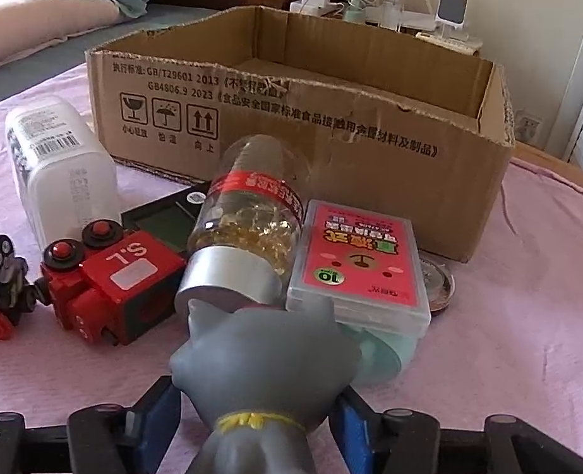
**Question:** Range to the spot at pixel 560,256? No need to be exact.
**Answer:** approximately 281 mm

**Question:** From where this photo was taken, how far away is the spot at pixel 103,127? No need to be exact.
**Answer:** approximately 286 mm

**Question:** How far does the spot at pixel 202,177 lie from the point of view of this shot? No need to be exact.
**Answer:** approximately 281 mm

**Question:** Please tell me the depth of the spot at pixel 529,357 as seen from the camera. No need to be exact.
**Answer:** approximately 204 mm

**Question:** Which one is closer to the lens, the spot at pixel 420,428 or the spot at pixel 94,2, in this image?
**Answer:** the spot at pixel 420,428

**Question:** depth of the spot at pixel 119,284
No need to be exact.
**Answer:** approximately 172 mm

**Question:** The spot at pixel 94,2 is how far from the spot at pixel 560,256? No need to be exact.
**Answer:** approximately 970 mm

